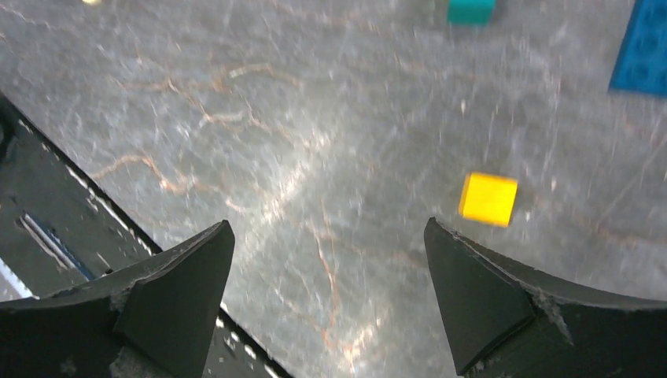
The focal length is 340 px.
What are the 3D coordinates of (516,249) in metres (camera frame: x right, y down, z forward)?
(0.116, 0.037, 0.212)

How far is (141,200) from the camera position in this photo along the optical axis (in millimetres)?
282

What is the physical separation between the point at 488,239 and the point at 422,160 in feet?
0.213

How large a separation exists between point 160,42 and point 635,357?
0.326 m

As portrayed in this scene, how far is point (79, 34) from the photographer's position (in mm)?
296

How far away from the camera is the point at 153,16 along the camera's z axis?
0.277m

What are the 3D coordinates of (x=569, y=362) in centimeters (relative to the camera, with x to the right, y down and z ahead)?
(4.4, 3.2, 6.2)

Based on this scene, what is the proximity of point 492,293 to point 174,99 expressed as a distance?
10.61 inches

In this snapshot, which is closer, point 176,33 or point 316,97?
point 316,97

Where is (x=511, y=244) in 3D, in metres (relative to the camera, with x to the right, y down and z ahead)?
(0.113, 0.034, 0.212)

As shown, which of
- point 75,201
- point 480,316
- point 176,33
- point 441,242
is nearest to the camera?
point 480,316

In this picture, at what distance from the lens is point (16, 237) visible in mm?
313

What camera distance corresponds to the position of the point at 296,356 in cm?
24.9

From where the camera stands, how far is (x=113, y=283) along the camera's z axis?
3.16 inches

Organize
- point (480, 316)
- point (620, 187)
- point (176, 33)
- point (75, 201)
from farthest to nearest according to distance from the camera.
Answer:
point (75, 201)
point (176, 33)
point (620, 187)
point (480, 316)

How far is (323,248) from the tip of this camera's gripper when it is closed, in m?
0.097

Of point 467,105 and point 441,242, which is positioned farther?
point 467,105

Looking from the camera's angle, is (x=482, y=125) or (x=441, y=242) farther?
(x=482, y=125)

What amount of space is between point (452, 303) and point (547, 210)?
0.430 ft

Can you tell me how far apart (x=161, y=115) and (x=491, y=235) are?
0.865ft

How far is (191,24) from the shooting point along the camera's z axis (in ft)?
0.879

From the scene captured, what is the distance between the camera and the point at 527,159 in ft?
0.688

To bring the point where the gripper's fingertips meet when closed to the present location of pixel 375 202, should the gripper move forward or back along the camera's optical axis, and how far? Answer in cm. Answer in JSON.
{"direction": "forward", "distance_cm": 8.4}

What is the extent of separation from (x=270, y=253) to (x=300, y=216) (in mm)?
38

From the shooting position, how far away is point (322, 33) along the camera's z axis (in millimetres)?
241

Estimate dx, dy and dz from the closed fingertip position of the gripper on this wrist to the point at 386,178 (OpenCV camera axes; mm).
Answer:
(39, -25, 82)

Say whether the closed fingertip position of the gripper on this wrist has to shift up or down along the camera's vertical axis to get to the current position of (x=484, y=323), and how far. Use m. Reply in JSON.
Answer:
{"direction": "down", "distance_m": 0.020}
